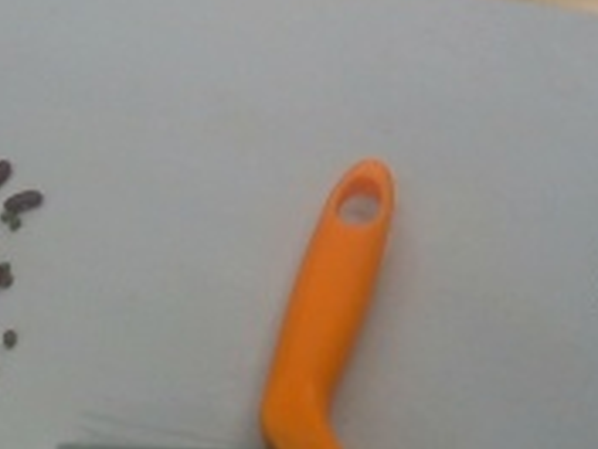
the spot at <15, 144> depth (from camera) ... 30.4 cm
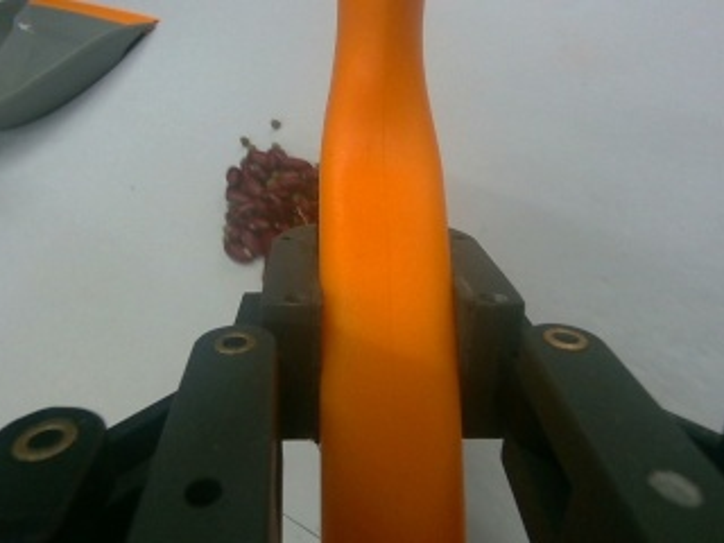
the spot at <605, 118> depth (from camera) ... 20.7 cm
